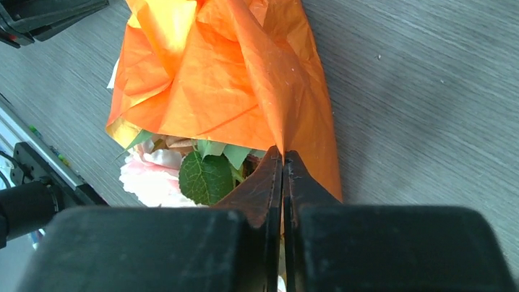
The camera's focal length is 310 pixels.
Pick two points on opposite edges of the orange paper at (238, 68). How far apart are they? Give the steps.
Actual size ~ 15.8 cm
Edge pixels: (119, 63), (323, 73)
Apparent size = sqrt((323 - 119)**2 + (73 - 63)**2) = 204 px
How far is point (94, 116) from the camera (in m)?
0.37
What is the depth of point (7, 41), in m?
0.28
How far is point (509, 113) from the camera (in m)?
0.19
